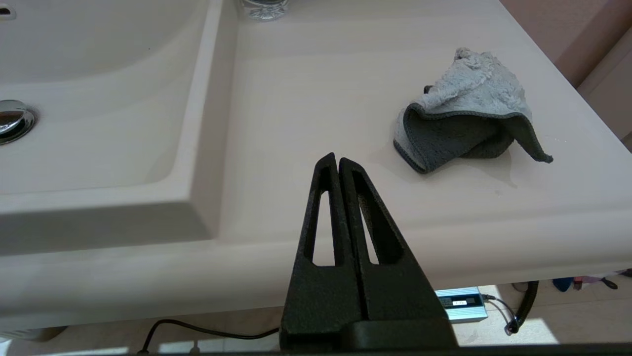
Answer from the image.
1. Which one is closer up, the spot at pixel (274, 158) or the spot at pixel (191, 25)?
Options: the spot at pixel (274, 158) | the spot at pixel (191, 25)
the spot at pixel (274, 158)
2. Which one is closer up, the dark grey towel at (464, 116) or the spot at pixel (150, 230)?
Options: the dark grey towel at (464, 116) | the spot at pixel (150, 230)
the spot at pixel (150, 230)
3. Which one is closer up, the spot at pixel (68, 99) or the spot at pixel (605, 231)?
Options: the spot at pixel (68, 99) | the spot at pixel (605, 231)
the spot at pixel (605, 231)
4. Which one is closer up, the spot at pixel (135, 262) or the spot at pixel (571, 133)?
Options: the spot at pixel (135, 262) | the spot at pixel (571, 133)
the spot at pixel (135, 262)
